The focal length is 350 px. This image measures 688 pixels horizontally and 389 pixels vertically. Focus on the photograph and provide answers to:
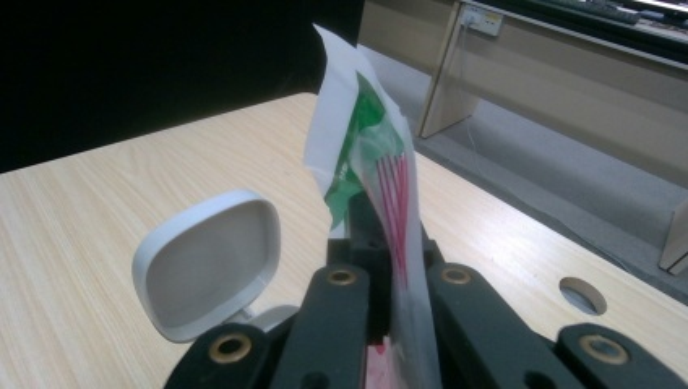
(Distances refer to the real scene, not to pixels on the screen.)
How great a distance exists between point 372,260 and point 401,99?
227.2 cm

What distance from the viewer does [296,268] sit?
14.18 inches

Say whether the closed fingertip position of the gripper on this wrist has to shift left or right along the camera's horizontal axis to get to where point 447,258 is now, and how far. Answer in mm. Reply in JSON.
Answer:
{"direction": "right", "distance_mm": 109}

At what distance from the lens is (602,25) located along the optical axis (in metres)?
1.179

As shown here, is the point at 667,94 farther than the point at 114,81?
Yes

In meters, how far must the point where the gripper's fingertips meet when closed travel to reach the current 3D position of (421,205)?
0.367

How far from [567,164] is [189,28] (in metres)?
2.063

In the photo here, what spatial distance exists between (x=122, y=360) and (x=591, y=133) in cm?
174.6

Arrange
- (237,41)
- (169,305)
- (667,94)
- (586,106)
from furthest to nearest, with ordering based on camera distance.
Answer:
(586,106) > (667,94) > (237,41) > (169,305)

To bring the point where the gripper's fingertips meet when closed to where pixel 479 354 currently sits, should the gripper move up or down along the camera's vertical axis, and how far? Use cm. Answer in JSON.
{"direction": "down", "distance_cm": 1.7}

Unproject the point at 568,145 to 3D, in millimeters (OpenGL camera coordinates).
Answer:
(1436, 316, -2234)

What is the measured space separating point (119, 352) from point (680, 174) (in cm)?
179.5

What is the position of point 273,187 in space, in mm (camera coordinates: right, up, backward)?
(-89, 9, -450)

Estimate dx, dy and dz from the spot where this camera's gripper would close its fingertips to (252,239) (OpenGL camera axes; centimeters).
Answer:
(-5.8, -1.7, -7.8)

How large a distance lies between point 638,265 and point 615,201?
46.4cm

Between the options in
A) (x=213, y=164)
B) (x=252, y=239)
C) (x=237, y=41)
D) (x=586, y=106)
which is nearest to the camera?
(x=252, y=239)

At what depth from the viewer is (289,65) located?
1219 mm

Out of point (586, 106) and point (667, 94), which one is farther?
point (586, 106)

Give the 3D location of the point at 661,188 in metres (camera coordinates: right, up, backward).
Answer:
(1.795, 0.032, -1.978)

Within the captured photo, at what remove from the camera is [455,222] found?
0.450 m

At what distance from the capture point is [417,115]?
211.9cm

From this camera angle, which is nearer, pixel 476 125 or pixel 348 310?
pixel 348 310

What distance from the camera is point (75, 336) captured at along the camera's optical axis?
11.00 inches

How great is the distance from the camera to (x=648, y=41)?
1.121 meters

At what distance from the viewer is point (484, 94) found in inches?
66.61

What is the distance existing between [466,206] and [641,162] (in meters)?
1.373

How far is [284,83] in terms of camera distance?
48.91 inches
